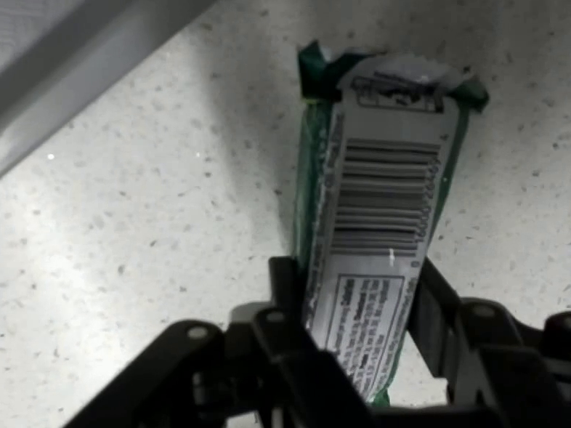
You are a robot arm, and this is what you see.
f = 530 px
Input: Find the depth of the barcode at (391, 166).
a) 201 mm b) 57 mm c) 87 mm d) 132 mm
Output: d
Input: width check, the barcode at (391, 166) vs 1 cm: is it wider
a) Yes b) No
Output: a
